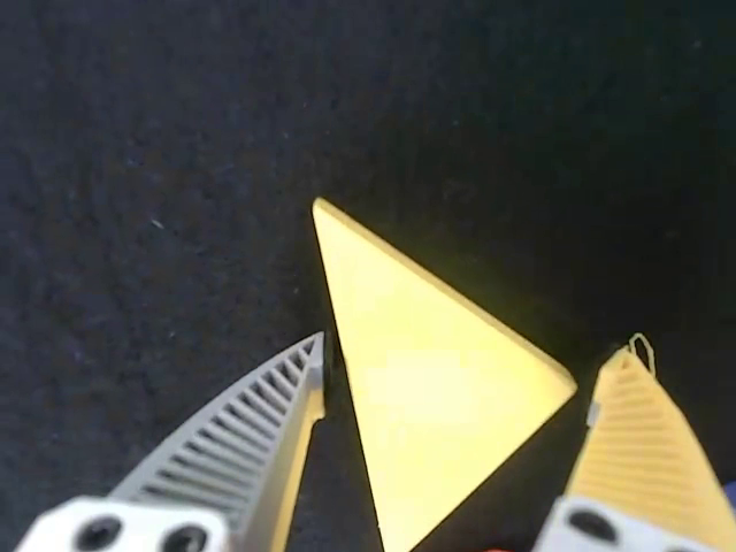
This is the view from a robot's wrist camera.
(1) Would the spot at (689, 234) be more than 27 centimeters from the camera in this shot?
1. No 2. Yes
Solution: 1.
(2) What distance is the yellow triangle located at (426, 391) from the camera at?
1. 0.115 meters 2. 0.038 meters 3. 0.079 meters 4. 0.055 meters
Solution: 1.
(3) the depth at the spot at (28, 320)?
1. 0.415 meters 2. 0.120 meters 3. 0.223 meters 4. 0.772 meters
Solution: 2.
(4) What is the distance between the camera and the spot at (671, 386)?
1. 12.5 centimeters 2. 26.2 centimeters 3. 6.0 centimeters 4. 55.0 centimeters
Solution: 1.
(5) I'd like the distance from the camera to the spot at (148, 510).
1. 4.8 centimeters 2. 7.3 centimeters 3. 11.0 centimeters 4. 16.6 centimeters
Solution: 2.
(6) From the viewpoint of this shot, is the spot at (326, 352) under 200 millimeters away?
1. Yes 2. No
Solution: 1.
